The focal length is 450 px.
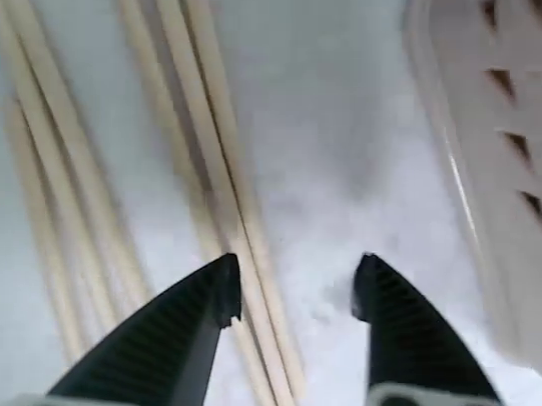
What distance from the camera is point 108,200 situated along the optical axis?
0.519 ft

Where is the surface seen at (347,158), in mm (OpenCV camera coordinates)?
(29, -17, 174)

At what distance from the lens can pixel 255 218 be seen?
6.64 inches

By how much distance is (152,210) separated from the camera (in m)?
0.16

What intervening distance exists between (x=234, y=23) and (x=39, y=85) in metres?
0.07

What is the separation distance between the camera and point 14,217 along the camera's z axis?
0.15m

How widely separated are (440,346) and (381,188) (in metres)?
0.09

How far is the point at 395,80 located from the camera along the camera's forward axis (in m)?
0.17

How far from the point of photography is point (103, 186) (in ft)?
0.51

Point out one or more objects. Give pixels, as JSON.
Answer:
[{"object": "basket wall", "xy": [494, 158]}]

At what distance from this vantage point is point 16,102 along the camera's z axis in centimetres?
14.2

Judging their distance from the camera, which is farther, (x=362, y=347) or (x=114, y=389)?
(x=362, y=347)

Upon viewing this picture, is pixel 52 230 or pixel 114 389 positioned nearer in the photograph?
pixel 114 389

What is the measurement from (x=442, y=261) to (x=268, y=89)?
99 mm

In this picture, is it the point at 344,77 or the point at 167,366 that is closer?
the point at 167,366

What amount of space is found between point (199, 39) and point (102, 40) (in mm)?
32

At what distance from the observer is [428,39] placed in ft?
0.54

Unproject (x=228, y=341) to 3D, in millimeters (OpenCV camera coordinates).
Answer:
(-16, 54, 176)
